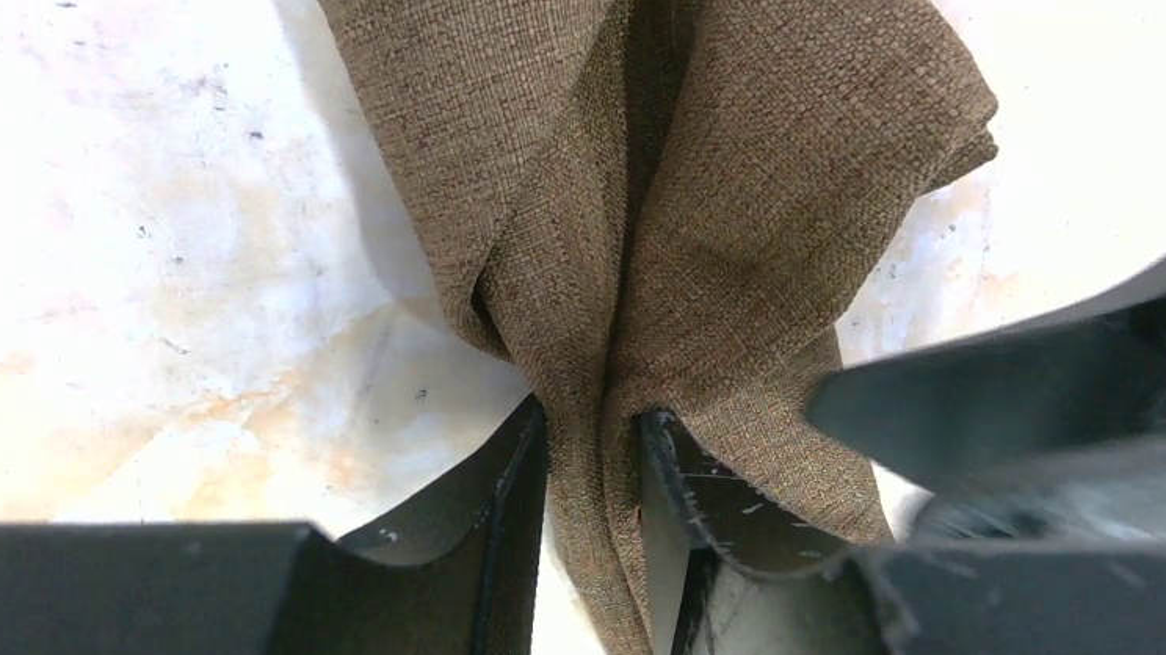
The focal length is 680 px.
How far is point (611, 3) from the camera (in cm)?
12.8
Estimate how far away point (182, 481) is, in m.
0.121
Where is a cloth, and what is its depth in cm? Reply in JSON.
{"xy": [669, 119], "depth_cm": 14.1}
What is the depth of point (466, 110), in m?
0.112
